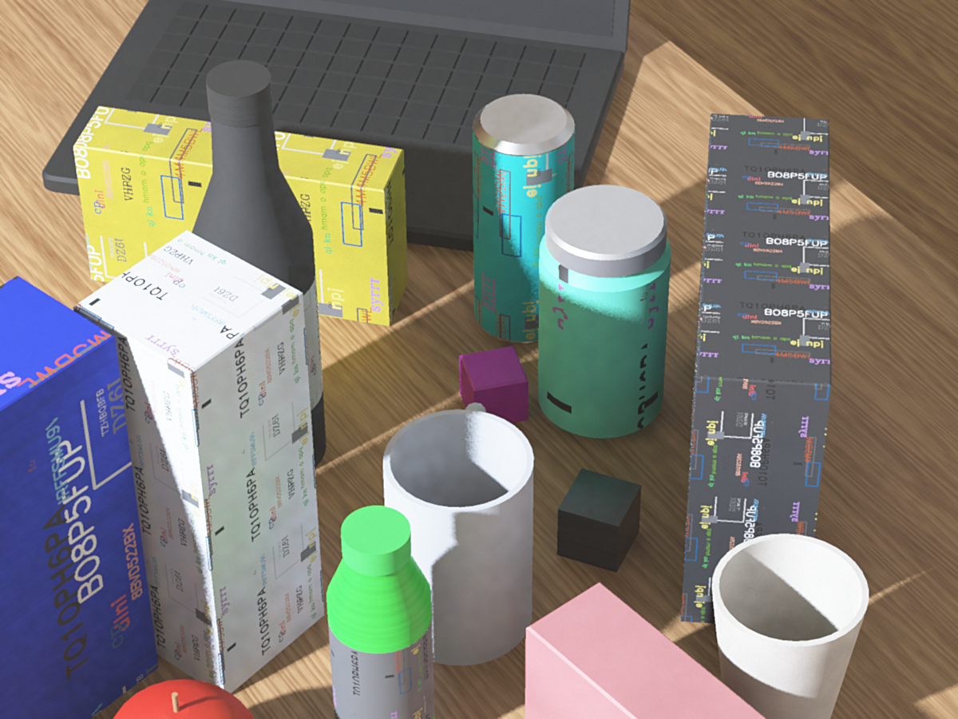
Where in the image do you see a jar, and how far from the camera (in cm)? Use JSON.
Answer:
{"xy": [603, 311], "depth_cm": 124.9}

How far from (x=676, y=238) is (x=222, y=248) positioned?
0.342 metres

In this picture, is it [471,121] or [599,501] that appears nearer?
[599,501]

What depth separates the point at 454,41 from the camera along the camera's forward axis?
1.575m

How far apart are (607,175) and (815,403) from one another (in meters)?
0.403

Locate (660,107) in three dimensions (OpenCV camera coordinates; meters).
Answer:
(0.112, -0.155, 1.541)

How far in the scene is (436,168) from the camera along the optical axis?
1474 mm

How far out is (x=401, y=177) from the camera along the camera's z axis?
4.454 feet

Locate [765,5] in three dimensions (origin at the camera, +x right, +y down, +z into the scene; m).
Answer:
(0.319, -0.394, 2.797)

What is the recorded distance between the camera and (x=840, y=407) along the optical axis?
1330mm

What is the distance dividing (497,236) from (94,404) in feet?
1.049

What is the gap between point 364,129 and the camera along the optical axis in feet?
4.939

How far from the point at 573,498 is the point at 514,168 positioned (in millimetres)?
178

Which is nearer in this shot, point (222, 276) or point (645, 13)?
point (222, 276)

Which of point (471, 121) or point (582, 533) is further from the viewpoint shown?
point (471, 121)

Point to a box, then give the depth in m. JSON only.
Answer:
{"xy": [218, 454], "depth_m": 1.088}

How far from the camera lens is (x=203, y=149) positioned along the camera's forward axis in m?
1.352

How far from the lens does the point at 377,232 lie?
1342mm

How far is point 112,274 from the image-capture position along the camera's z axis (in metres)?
1.409
